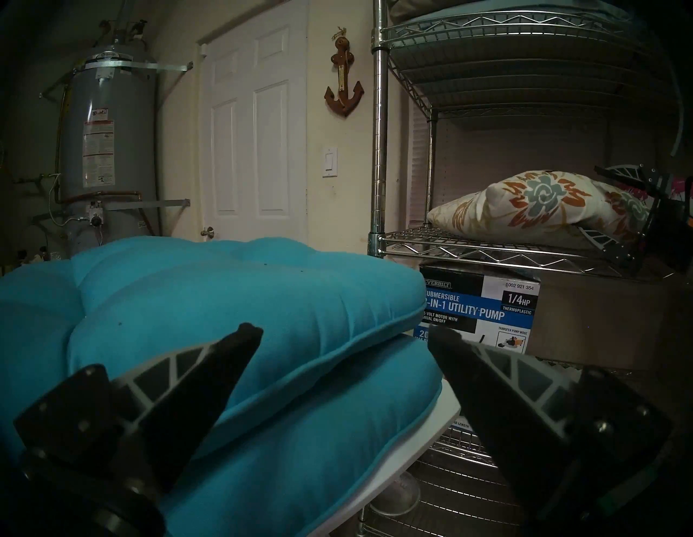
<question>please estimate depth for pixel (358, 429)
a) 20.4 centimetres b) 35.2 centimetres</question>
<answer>a)</answer>
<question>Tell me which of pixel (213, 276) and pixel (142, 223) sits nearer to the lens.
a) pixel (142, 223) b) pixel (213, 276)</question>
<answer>b)</answer>
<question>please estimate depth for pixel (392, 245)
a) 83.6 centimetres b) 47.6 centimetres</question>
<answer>b)</answer>
